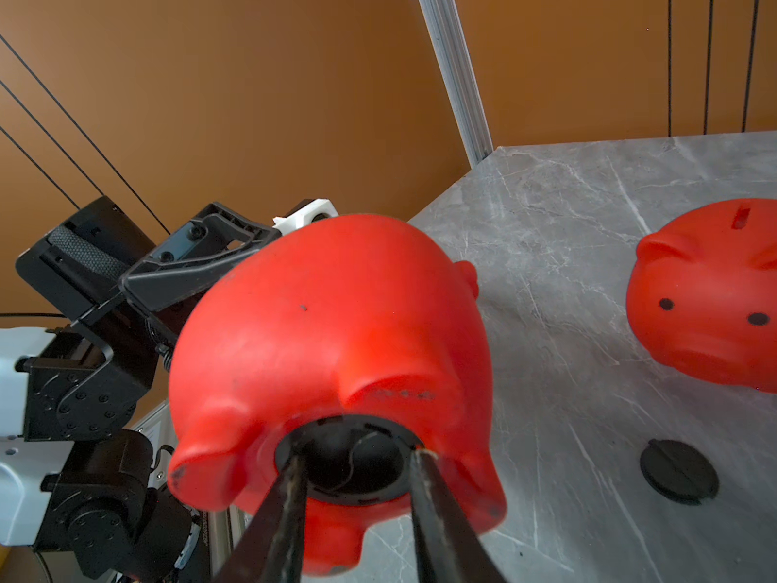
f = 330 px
- What is the forward (approach-axis) distance from the jaw tips to the red piggy bank @ (730,302), in cm? No need to be exact.
- Moving straight along its axis, the tool tip reaches the level of the red piggy bank @ (730,302) after 10 cm.
- lateral delta fingertips to the red piggy bank @ (730,302)
Report lengths in cm. No need to be exact.
- Laterally, the red piggy bank @ (730,302) lies away from the gripper tips by 21 cm right.
